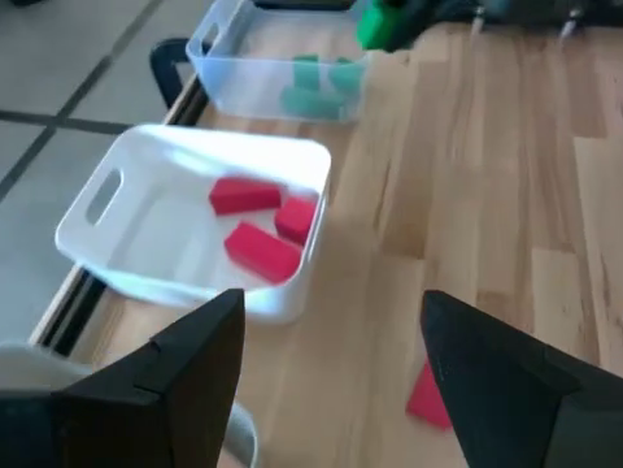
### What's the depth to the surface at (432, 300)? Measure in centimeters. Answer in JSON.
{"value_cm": 10.2}

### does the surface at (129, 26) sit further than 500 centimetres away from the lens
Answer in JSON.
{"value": false}

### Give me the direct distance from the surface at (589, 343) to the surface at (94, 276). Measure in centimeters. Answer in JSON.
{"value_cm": 41.2}

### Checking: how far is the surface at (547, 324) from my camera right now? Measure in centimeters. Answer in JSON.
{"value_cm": 32.8}

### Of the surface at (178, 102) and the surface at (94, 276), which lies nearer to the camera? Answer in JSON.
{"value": "surface at (94, 276)"}

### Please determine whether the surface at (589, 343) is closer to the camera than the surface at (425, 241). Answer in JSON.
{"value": true}

